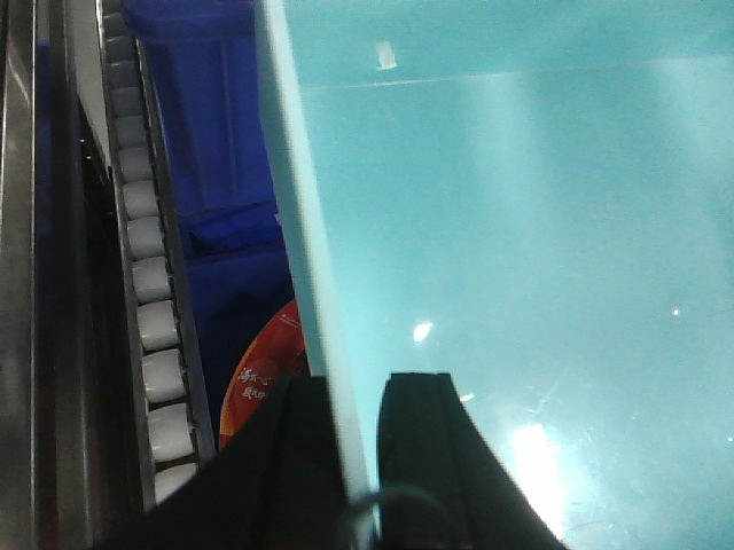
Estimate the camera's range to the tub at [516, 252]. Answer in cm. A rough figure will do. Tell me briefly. About 22 cm from the camera.
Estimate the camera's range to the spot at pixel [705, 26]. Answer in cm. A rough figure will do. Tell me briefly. About 24 cm from the camera.
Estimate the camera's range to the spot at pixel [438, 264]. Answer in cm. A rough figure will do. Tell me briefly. About 22 cm from the camera.
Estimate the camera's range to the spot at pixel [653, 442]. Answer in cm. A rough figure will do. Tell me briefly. About 21 cm from the camera.
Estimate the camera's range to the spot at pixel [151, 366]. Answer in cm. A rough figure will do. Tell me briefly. About 37 cm from the camera.
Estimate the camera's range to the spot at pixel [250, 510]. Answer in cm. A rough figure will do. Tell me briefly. About 7 cm from the camera.
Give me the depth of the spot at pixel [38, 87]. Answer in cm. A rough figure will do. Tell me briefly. It's 42 cm away.
